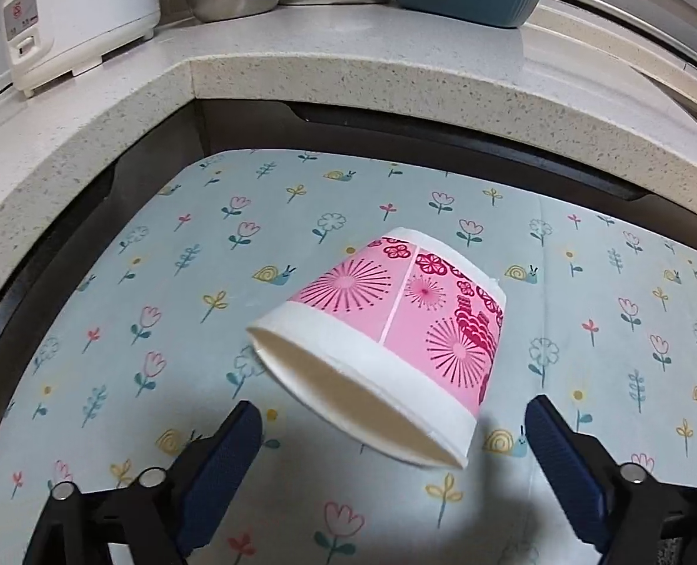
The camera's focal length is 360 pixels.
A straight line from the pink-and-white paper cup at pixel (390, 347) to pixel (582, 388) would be 0.102 meters long.
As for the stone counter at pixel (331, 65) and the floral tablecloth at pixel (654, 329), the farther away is the stone counter.
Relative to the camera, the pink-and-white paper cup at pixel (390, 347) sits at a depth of 0.111 meters.
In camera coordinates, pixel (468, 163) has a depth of 0.251 meters.
